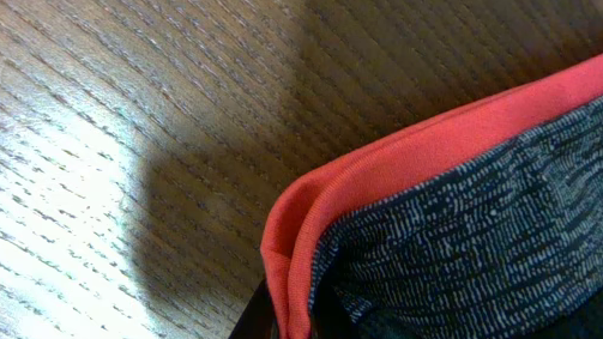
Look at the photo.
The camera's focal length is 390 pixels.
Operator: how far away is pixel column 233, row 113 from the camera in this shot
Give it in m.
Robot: Its depth is about 0.086 m.
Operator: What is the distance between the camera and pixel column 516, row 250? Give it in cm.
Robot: Close to 10.0 cm.
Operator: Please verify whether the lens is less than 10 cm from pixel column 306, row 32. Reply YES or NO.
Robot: YES
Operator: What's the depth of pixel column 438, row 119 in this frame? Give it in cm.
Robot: Depth: 9.0 cm.
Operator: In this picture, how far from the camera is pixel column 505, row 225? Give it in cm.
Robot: The camera is 9.7 cm from pixel column 505, row 225.
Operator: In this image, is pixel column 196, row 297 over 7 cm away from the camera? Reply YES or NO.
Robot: YES
